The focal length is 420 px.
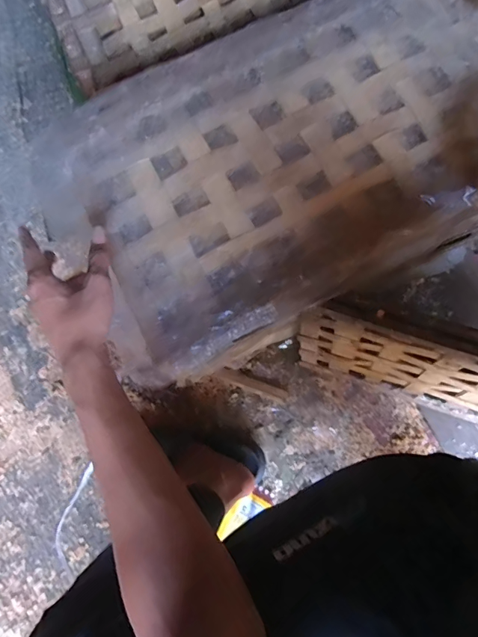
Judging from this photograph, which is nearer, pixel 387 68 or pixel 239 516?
pixel 387 68

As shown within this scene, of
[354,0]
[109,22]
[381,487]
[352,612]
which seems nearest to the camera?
[352,612]

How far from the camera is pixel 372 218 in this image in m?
0.48

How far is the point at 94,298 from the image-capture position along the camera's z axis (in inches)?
16.28

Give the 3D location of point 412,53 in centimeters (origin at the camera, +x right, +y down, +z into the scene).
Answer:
(22.6, -34.4, 53.2)

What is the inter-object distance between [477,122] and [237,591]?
566 mm

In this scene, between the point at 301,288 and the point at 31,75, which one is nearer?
the point at 301,288

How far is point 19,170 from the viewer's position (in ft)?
3.20

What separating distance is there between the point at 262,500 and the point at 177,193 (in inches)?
22.50

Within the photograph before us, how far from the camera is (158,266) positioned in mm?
505

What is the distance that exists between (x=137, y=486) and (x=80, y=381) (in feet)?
0.33

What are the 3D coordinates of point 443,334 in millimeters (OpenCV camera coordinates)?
(245, 19, 483)

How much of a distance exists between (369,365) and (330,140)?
0.37m

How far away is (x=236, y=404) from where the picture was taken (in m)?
0.82

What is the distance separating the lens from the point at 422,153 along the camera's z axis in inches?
19.67

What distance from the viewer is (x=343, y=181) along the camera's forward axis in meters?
0.50

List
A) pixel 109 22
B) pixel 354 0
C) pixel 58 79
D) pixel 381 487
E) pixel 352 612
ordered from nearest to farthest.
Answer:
pixel 352 612, pixel 381 487, pixel 354 0, pixel 109 22, pixel 58 79

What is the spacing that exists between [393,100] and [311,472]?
0.63m

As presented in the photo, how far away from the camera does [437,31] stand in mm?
527

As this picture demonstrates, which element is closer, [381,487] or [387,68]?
[381,487]

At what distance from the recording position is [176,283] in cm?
49.8

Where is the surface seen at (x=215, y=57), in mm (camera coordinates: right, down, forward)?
(-28, -330, 538)

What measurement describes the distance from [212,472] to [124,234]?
391mm
